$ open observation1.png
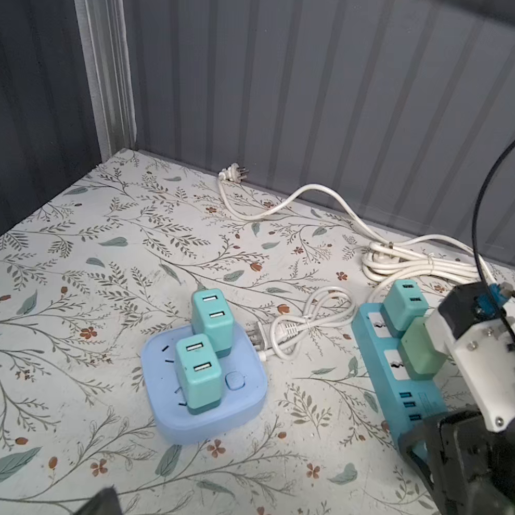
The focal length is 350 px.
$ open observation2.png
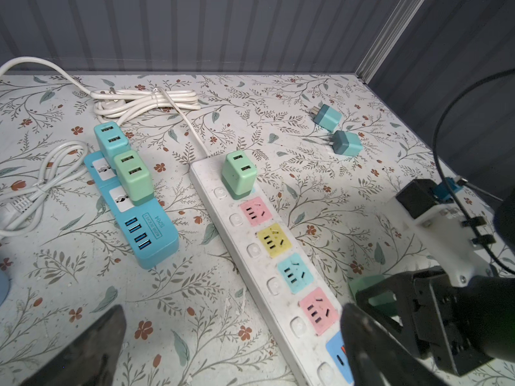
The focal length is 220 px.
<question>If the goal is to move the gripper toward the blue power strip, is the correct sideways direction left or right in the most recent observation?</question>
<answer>left</answer>
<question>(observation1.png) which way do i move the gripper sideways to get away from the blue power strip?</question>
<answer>left</answer>
